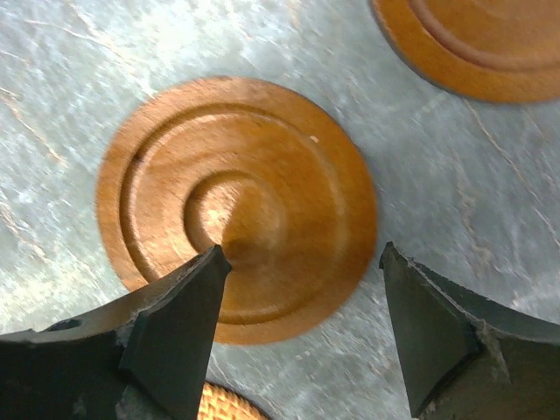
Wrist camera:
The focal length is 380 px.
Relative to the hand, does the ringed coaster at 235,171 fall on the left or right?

Left, judging by the image.

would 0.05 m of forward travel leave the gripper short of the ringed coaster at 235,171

no

